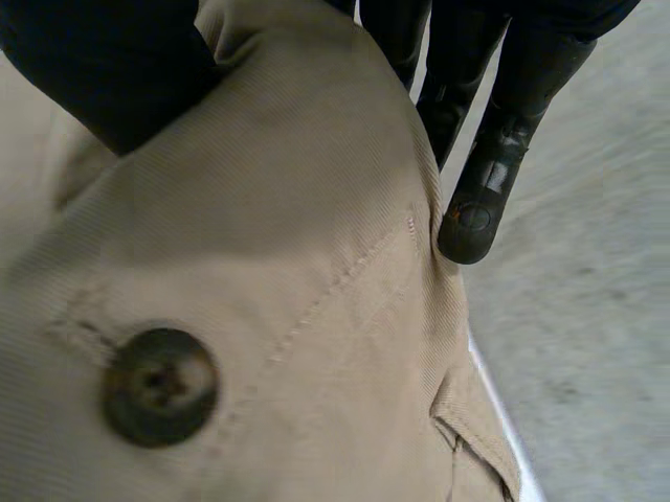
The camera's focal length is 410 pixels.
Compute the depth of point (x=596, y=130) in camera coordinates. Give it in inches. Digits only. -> 18.3
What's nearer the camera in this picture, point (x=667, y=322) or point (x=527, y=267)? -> point (x=667, y=322)
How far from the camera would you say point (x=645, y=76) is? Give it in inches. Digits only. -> 17.5
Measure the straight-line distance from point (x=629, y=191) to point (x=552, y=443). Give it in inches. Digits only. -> 11.5
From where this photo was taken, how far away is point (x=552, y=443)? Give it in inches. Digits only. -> 18.1
